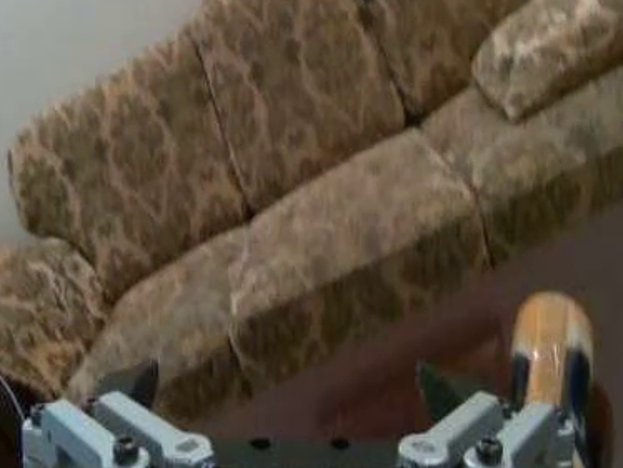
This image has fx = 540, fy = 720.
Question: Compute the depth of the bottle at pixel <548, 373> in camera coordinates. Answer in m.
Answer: Roughly 0.46 meters.

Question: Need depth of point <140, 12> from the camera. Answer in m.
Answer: Roughly 1.92 meters.

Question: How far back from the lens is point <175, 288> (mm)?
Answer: Roughly 1464 millimeters.

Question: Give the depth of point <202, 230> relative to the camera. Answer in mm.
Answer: Roughly 1712 millimeters.

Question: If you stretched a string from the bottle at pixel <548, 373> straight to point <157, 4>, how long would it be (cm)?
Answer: Roughly 179 centimeters.

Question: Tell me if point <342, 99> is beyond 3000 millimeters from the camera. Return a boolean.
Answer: False

